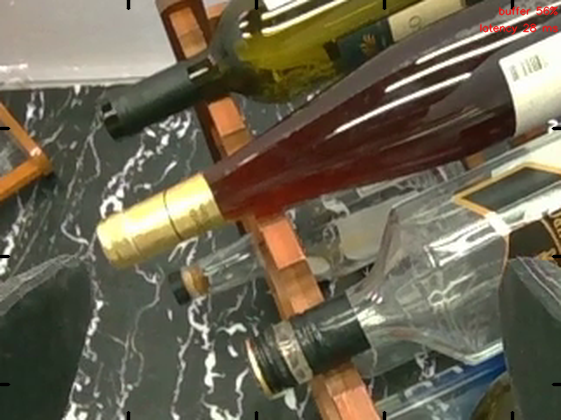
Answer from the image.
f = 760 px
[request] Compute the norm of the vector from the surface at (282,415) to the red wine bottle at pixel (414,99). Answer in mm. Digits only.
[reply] 315
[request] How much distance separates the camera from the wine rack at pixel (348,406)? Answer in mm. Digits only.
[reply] 315
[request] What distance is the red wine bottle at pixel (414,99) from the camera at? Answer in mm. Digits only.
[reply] 372
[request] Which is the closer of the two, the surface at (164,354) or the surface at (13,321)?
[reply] surface at (13,321)
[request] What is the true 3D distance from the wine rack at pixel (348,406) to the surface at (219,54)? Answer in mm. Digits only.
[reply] 224
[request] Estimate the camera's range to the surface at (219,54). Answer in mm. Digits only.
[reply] 442
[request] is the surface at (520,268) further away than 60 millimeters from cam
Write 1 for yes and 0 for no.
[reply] 1
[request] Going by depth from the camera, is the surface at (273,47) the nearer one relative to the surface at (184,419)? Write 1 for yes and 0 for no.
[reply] 1
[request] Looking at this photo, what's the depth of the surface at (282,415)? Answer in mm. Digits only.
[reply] 593
